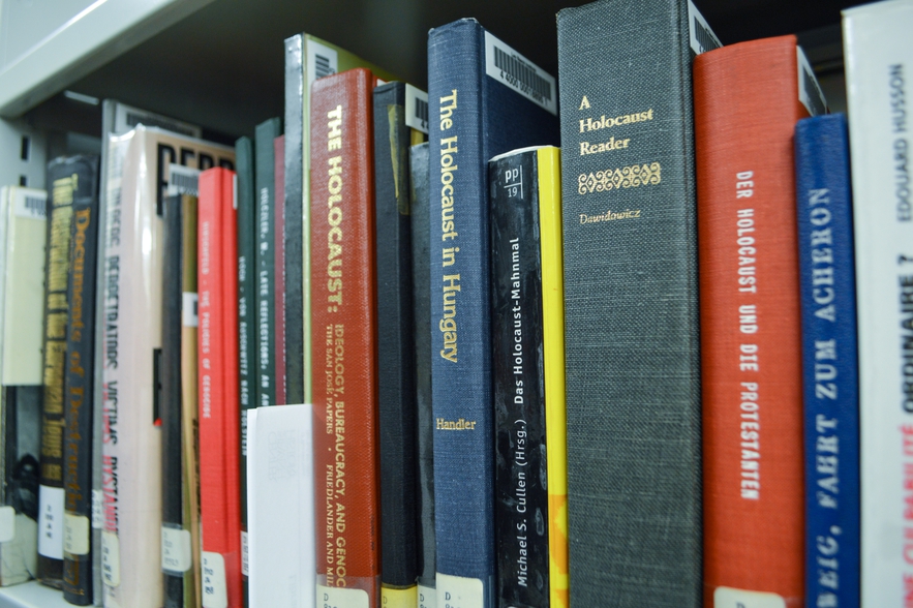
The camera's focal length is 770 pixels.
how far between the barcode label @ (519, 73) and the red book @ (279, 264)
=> 5.1 in
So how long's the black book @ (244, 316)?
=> 8.2 in
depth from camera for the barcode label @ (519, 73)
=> 12.3 in
